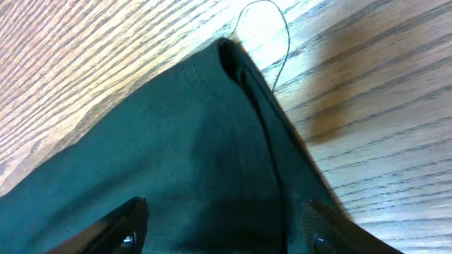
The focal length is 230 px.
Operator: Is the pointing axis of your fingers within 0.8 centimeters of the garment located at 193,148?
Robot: no
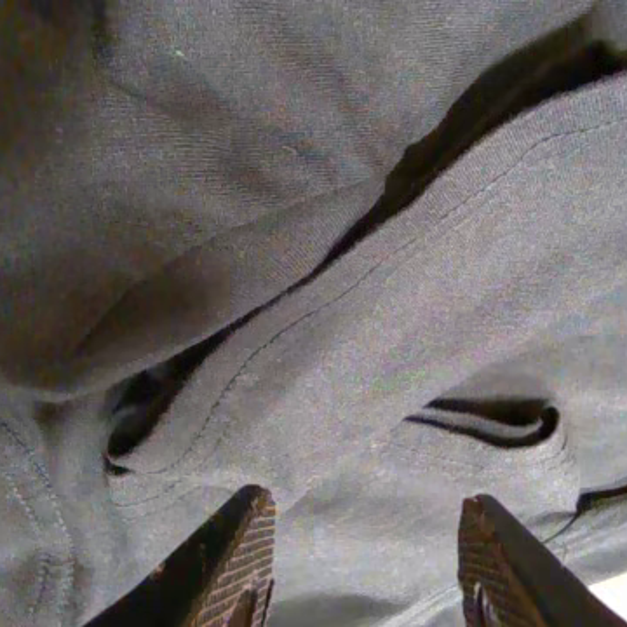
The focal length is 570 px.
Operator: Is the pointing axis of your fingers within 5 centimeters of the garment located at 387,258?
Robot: yes
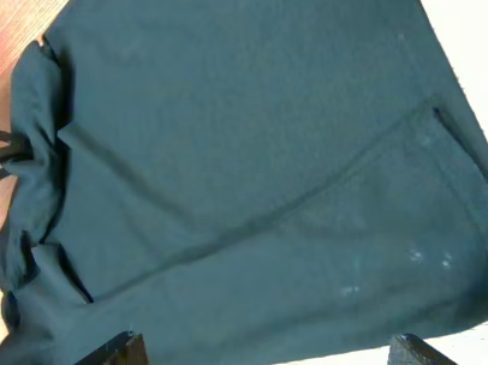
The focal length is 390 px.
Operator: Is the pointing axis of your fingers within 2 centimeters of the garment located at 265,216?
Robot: no
